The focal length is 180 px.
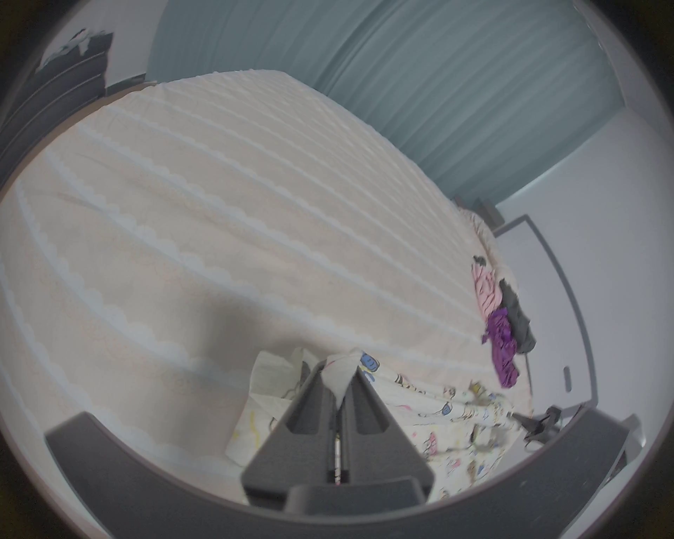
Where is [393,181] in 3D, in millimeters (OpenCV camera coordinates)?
(187, -286, 546)

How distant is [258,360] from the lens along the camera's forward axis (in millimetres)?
136

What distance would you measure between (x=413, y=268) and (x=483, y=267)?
1.767 feet

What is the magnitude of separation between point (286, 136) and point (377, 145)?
1.646 ft

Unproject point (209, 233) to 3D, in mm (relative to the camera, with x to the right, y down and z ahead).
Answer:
(-130, -36, 164)

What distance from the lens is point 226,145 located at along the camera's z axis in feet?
0.748

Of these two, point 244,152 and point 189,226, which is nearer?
point 189,226

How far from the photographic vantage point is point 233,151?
0.759ft

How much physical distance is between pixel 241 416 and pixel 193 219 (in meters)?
0.190

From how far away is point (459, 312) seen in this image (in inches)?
15.69

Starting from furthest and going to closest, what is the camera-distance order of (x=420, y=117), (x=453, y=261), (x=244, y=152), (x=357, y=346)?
(x=420, y=117) > (x=453, y=261) > (x=244, y=152) > (x=357, y=346)

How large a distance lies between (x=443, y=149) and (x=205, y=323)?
158.5 cm

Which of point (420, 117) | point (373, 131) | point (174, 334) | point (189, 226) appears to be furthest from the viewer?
point (420, 117)

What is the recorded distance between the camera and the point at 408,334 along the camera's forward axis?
25.8 centimetres

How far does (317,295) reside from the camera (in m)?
0.203

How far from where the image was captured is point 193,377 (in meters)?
0.104

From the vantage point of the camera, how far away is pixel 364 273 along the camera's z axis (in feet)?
0.865

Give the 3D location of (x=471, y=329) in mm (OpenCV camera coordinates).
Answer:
(355, 159, 399)

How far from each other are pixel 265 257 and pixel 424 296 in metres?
0.290

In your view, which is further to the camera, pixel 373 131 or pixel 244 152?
pixel 373 131

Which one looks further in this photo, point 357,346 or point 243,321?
point 357,346

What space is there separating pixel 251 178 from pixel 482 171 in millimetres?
1805

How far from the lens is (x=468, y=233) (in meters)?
0.911
